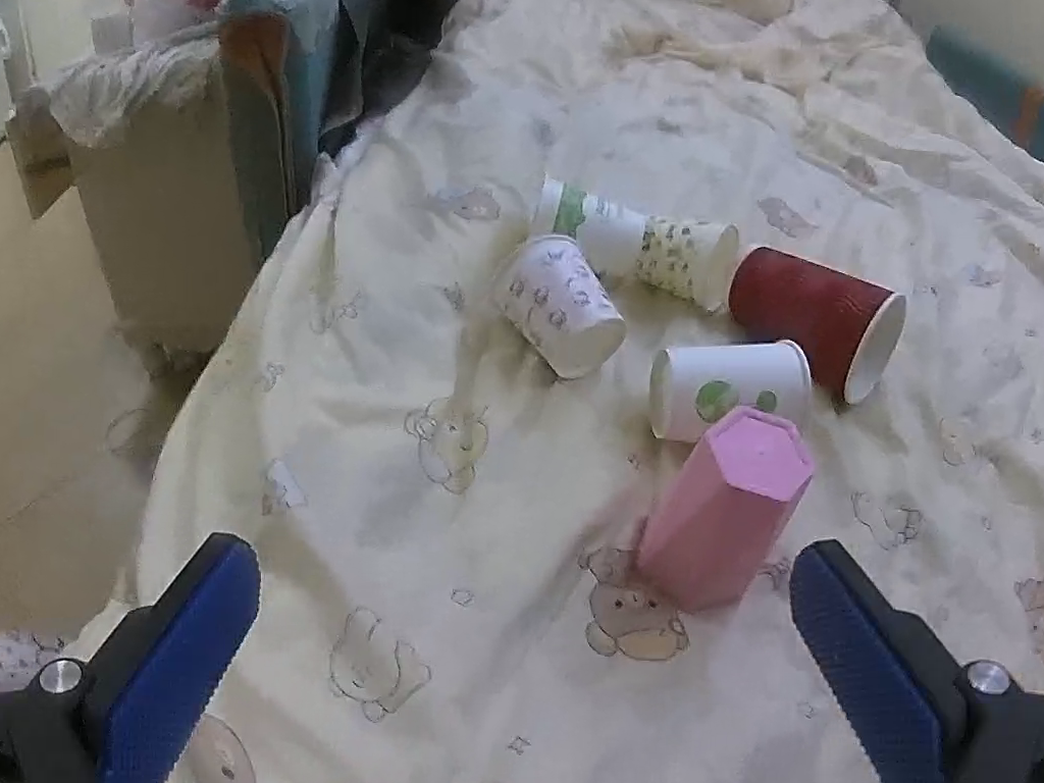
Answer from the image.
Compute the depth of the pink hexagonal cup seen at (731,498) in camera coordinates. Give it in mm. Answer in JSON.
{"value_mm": 245}
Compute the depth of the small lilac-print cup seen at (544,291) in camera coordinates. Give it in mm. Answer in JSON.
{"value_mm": 379}
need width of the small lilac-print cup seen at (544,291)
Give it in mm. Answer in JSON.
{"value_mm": 58}
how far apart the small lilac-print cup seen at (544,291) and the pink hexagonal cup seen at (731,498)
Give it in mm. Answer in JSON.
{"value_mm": 182}
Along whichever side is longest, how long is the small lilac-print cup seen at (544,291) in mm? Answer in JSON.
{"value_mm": 88}
